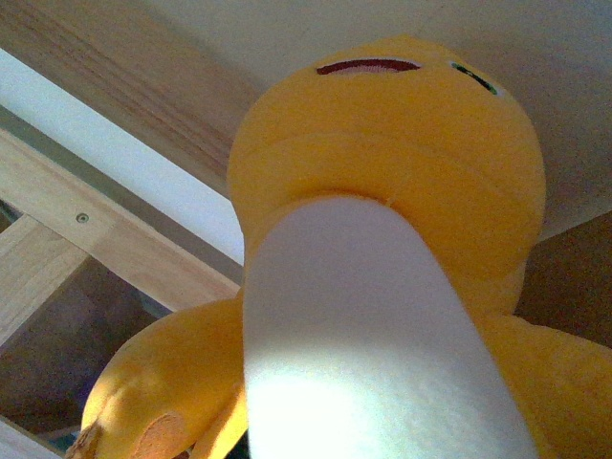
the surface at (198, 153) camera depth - 0.223 metres
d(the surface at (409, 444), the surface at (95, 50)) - 0.265 metres
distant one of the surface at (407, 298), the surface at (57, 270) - The surface at (57, 270)
